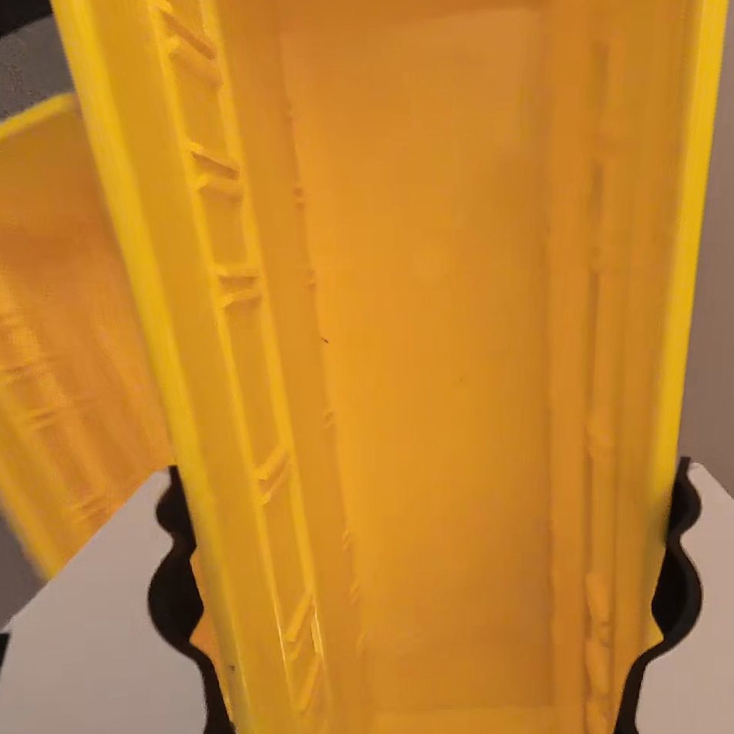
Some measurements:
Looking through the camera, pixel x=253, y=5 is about 7 inches away.
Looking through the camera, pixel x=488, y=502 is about 9 inches away.
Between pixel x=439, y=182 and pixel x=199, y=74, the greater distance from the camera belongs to pixel x=439, y=182.
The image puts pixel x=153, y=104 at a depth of 5 inches.
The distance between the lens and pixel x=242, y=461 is 6 inches.
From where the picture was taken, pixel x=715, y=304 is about 15 inches away.
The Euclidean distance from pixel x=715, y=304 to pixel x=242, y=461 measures 13 inches.
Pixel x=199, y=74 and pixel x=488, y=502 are 6 inches apart.
